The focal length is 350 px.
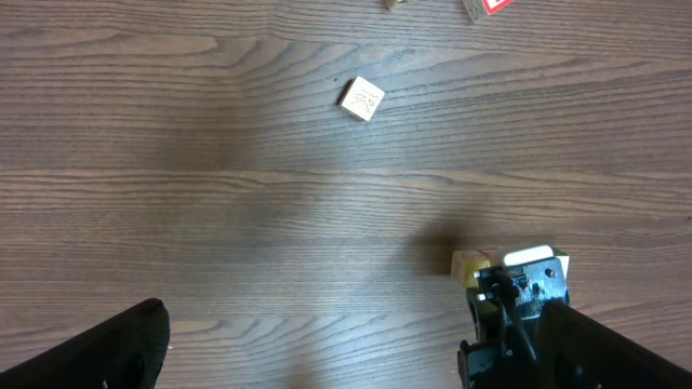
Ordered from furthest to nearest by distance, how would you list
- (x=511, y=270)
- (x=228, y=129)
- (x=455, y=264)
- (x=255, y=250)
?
(x=455, y=264) → (x=255, y=250) → (x=228, y=129) → (x=511, y=270)

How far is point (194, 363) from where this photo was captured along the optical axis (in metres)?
0.071

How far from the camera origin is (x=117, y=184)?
1.092ft

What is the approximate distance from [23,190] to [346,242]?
0.310 meters

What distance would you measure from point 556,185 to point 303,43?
0.309m

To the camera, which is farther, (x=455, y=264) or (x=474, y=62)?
(x=455, y=264)

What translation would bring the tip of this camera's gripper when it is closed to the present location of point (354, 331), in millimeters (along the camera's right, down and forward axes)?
(8, 119, 301)

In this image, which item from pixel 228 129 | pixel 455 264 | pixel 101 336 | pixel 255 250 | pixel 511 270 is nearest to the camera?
pixel 101 336

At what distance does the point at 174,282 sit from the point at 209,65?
8.61 inches

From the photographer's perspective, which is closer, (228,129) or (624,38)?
(228,129)

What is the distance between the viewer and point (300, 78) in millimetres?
334

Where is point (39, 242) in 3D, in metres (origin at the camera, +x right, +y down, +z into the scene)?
(-0.297, 0.045, 0.335)

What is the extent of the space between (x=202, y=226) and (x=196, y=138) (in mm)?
87

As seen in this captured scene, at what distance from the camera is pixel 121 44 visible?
310 millimetres

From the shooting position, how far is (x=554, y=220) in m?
0.397

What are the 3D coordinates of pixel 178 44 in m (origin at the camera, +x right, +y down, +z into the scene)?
(-0.152, -0.136, 0.315)

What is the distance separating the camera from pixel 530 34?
0.350 m

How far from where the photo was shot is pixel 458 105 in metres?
0.357

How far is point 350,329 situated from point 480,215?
19.2 centimetres

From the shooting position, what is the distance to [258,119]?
0.337m

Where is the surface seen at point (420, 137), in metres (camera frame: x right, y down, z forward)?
(0.074, -0.059, 0.359)

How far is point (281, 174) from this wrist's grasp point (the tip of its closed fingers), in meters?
0.268

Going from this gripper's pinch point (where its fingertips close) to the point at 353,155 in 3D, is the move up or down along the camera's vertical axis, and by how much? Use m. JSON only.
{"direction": "up", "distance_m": 0.074}

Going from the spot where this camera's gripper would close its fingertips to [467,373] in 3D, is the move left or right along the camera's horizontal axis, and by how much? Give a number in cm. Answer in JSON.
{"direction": "right", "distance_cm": 9.4}

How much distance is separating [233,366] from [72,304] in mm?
174

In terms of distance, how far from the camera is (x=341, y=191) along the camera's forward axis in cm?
36.1
